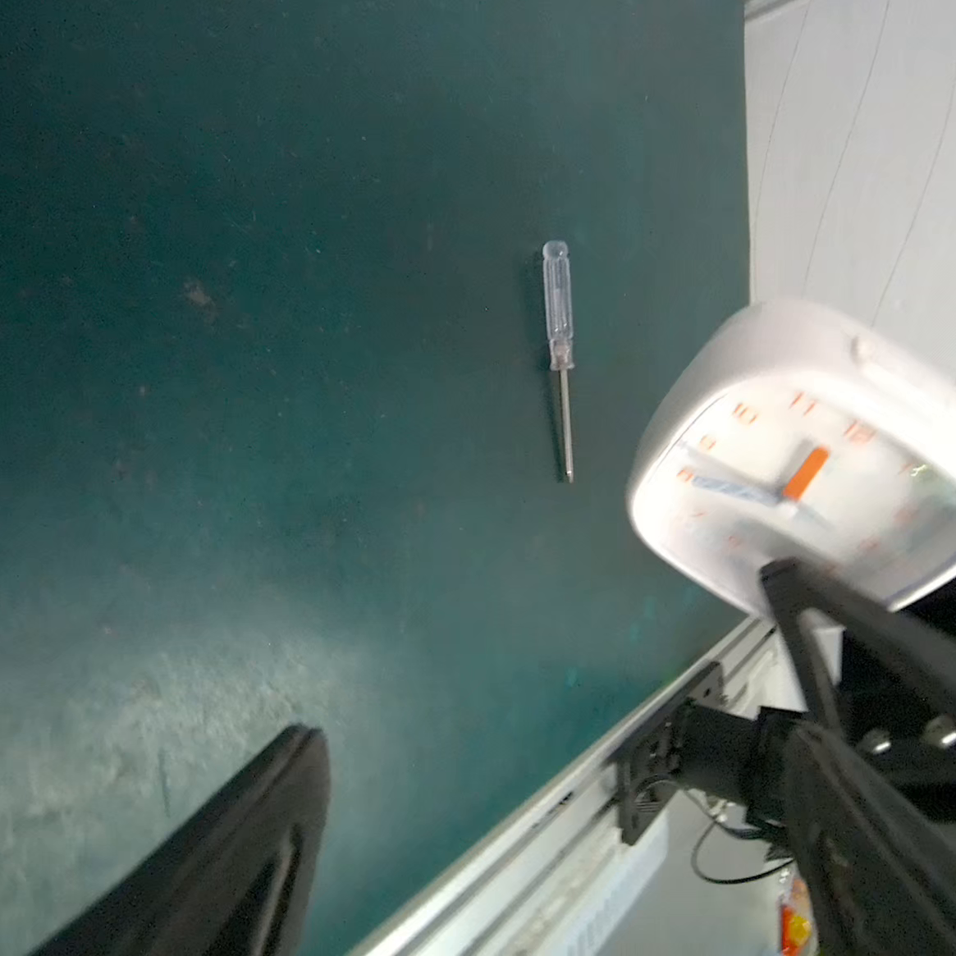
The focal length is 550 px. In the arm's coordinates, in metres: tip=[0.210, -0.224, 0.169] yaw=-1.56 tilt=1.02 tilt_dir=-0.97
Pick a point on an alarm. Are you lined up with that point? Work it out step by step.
Alarm: pixel (817, 458)
Where the gripper would land if it went straight down: (190, 616)
Gap right in the picture ≈ 0.079 m
Gap up in the picture ≈ 0.049 m
Picture right, in the arm's axes = (cos(yaw), sin(yaw)) = (cos(-1.56), sin(-1.56)) = (0.011, -1.000)
Picture up, in the arm's axes = (-sin(yaw), cos(yaw)) = (1.000, 0.011)
Move = gap right × picture right + gap up × picture up = 0.079 × (0.011, -1.000) + 0.049 × (1.000, 0.011) = (0.050, -0.078) m
Target = tip + move = (0.210, -0.224) + (0.050, -0.078) = (0.260, -0.302) m
Length of the move = √(0.050² + (-0.078)²) = 0.093 m
Lined up (within 0.02 m)? 0.093 ≥ 0.02, so no
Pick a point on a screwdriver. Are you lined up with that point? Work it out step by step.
Screwdriver: pixel (559, 313)
Where the gripper would land if it went straight down: (190, 616)
Gap right in the picture ≈ 0.206 m
Gap up in the picture ≈ 0.139 m
Picture right, in the arm's axes = (cos(yaw), sin(yaw)) = (cos(-1.56), sin(-1.56)) = (0.011, -1.000)
Picture up, in the arm's axes = (-sin(yaw), cos(yaw)) = (1.000, 0.011)
Move = gap right × picture right + gap up × picture up = 0.206 × (0.011, -1.000) + 0.139 × (1.000, 0.011) = (0.141, -0.204) m
Target = tip + move = (0.210, -0.224) + (0.141, -0.204) = (0.351, -0.428) m
Length of the move = √(0.141² + (-0.204)²) = 0.248 m
Lined up (within 0.02 m)? 0.248 ≥ 0.02, so no
